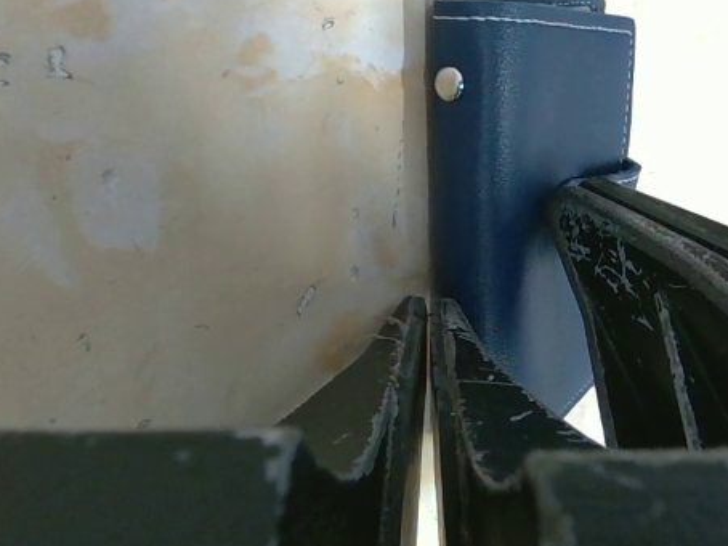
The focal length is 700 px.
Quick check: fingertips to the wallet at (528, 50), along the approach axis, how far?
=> 37 mm
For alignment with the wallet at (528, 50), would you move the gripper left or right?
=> right
